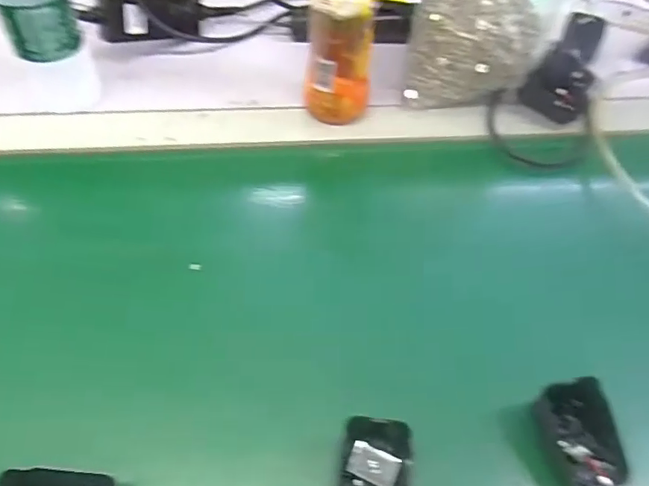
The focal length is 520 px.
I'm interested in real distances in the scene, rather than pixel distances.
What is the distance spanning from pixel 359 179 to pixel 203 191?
222 mm

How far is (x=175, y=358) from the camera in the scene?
0.724m

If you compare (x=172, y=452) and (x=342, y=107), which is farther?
(x=172, y=452)

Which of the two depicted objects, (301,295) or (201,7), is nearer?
(201,7)

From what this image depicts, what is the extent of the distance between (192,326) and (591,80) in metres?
0.582

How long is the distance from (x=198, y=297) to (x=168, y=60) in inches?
12.75

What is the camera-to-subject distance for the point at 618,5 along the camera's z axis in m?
0.672

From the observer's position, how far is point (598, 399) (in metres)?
0.359

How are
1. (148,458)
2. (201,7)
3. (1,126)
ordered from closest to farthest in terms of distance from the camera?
(1,126) → (201,7) → (148,458)

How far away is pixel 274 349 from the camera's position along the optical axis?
740mm

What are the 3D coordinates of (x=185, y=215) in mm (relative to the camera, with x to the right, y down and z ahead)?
(-198, -39, 744)

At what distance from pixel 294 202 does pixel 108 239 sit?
262 mm

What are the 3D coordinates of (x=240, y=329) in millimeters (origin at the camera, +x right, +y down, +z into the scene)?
(-119, 123, 746)

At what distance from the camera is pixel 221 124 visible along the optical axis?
0.545m

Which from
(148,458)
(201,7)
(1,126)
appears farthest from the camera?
(148,458)

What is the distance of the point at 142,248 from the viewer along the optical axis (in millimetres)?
736

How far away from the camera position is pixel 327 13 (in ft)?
1.503

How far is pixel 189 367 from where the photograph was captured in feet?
2.379

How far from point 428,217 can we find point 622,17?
1.146 feet

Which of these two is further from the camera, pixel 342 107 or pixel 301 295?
pixel 301 295

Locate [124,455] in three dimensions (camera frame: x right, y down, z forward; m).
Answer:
(-0.257, 0.274, 0.675)

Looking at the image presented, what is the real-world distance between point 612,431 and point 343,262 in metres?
0.428

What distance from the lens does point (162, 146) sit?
20.51 inches
